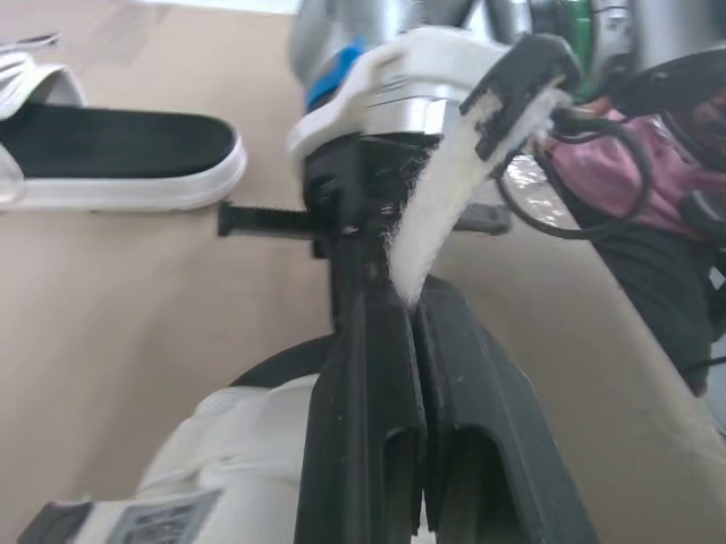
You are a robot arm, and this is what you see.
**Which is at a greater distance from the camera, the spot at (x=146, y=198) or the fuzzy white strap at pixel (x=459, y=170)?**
the spot at (x=146, y=198)

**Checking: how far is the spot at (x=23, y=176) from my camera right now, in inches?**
8.9 in

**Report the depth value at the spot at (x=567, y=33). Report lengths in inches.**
8.8 in

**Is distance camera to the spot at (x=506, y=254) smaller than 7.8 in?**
no

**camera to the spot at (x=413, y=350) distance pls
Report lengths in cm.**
6.5 cm

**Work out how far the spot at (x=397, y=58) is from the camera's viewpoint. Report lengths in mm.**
116 mm

